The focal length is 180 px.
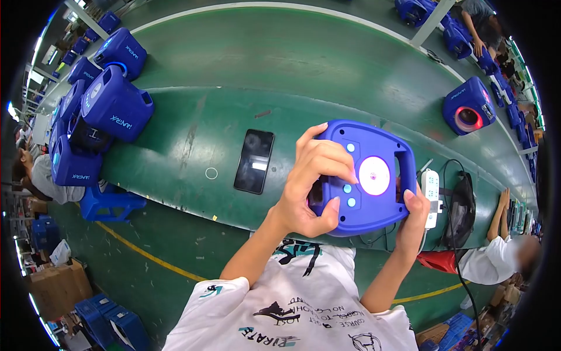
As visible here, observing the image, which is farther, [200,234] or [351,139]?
[200,234]

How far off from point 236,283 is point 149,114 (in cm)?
59.0

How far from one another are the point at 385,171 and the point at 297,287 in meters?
0.31

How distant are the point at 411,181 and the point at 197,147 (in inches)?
20.66

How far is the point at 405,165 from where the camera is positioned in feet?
0.76

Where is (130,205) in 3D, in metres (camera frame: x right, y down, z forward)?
(-1.215, 0.216, 1.112)

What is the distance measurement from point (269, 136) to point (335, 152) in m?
0.30

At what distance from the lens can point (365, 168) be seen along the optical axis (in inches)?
8.77

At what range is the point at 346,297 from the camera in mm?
318

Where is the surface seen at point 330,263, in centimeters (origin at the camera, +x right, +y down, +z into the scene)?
(16.4, 25.3, 48.1)

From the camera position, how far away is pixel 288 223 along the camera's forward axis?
9.53 inches

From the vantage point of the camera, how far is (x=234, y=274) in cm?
35.3

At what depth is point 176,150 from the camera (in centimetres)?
48.8

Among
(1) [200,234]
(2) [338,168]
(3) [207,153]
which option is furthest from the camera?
(1) [200,234]

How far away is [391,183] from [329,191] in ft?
0.33

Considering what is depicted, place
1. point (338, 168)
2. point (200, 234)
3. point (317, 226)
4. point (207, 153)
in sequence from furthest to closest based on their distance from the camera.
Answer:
point (200, 234)
point (207, 153)
point (317, 226)
point (338, 168)

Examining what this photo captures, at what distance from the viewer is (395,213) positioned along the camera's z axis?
213 mm

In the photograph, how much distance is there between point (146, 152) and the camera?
499 millimetres

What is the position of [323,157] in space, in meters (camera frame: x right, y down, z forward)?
(0.049, -0.023, 0.182)

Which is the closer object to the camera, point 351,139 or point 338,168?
point 338,168

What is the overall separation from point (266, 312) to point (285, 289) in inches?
3.49

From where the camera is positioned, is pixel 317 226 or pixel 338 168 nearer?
pixel 338 168

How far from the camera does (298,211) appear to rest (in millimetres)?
214
